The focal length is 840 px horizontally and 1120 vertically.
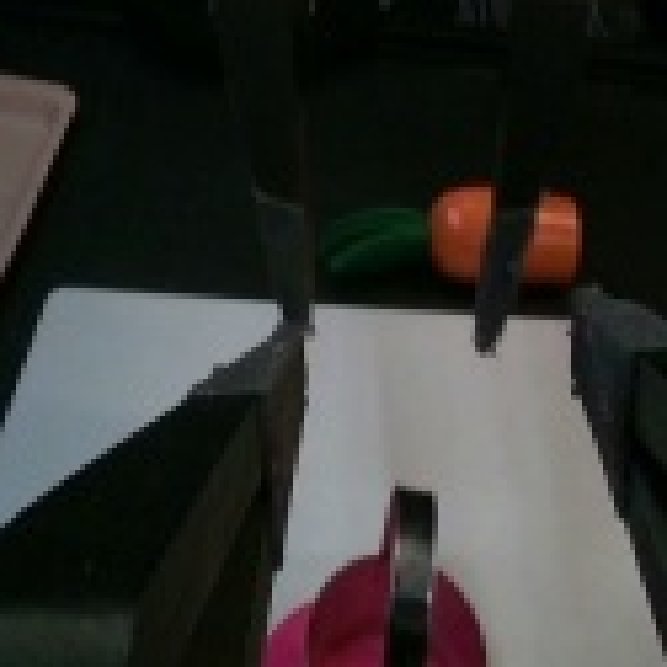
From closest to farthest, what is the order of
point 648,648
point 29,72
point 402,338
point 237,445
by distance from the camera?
1. point 237,445
2. point 648,648
3. point 402,338
4. point 29,72

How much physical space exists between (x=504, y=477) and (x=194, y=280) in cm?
15.7

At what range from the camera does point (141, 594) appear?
79 millimetres

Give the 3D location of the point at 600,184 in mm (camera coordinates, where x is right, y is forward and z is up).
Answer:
(154, 466, 64)

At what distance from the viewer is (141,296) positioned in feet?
1.256

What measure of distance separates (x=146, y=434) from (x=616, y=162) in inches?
16.91

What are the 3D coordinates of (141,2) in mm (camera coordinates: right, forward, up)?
(-117, 510, 152)

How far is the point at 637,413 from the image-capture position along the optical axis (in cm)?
11.6

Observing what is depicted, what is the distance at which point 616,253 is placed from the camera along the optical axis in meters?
0.428

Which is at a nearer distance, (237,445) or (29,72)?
(237,445)

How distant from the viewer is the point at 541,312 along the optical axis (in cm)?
39.4

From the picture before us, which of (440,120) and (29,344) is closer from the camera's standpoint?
(29,344)

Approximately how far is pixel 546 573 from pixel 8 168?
0.301 meters

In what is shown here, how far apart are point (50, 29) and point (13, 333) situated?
0.214m

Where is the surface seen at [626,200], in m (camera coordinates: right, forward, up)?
(0.167, 0.458, 0.056)

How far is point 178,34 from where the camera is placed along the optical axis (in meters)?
0.495

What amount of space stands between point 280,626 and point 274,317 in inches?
5.04

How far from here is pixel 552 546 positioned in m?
0.315

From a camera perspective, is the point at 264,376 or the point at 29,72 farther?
the point at 29,72

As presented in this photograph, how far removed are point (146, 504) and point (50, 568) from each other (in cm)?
1.2

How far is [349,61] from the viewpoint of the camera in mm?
526

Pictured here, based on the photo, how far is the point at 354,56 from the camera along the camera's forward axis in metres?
0.527

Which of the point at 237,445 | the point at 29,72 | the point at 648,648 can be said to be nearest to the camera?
the point at 237,445
